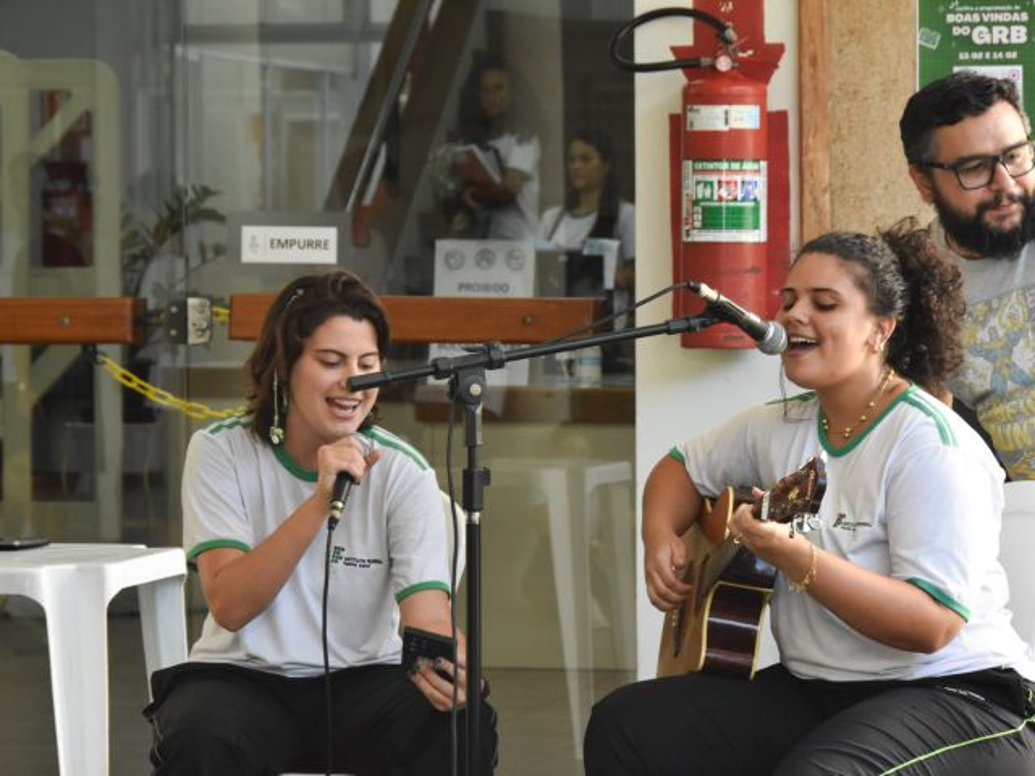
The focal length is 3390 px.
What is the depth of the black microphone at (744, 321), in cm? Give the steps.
Edges: (684, 286), (787, 341)
Physical size across the view ~ 15.9 cm
Apparent size = sqrt((787 - 684)**2 + (341 - 286)**2) = 117 px
Depth = focal length * physical size / apparent size = 3390 * 15.9 / 117 = 460.7 cm
